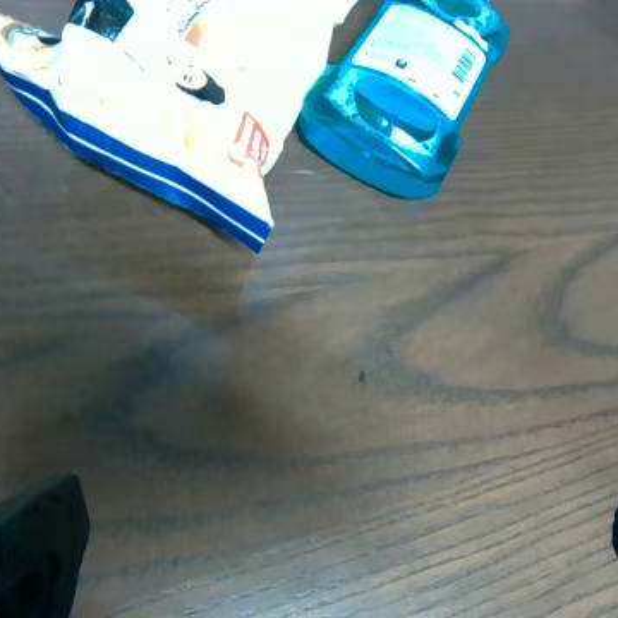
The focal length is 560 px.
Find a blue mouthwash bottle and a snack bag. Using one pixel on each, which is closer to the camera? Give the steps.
Blue mouthwash bottle: pixel (388, 102), depth ≈ 26.0 cm
Snack bag: pixel (167, 84), depth ≈ 20.5 cm
Depths: 20.5 < 26.0
Closer to the camera: snack bag
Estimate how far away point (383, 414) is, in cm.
23.5
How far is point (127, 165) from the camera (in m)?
0.22
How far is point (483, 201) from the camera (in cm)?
29.6
